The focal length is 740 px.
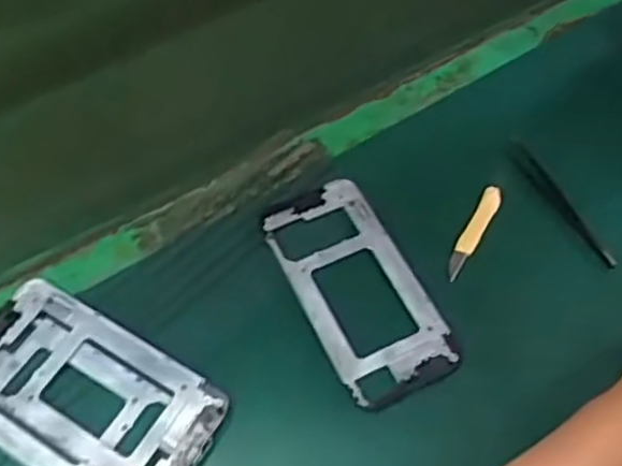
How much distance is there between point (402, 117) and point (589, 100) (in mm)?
158

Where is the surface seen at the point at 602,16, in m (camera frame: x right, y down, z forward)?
(0.253, -0.188, 0.637)

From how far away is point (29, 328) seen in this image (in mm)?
469

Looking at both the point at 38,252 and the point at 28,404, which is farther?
the point at 38,252

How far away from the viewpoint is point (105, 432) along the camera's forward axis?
1.419ft

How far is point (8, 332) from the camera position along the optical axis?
0.465 meters

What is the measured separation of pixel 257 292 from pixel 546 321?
7.35 inches

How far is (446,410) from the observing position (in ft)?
1.436

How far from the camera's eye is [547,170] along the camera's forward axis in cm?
53.8

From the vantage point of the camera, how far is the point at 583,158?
55.4 centimetres

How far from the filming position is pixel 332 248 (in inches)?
19.71

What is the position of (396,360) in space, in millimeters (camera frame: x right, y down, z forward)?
(53, 79, 457)

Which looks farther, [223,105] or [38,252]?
[223,105]

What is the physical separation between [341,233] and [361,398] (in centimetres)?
11.9

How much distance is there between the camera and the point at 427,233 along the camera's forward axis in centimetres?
51.4

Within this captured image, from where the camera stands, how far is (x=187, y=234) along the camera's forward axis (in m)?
0.514

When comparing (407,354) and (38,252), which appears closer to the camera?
(407,354)

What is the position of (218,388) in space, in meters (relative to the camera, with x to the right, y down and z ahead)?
(-0.055, 0.093, 0.443)

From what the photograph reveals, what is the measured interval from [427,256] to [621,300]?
5.07 inches

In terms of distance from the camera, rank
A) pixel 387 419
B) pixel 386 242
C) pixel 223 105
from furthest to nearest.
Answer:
pixel 223 105
pixel 386 242
pixel 387 419

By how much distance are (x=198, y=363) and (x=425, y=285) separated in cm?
15.5

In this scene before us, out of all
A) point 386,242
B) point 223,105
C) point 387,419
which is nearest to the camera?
point 387,419

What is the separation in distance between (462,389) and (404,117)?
0.744 feet
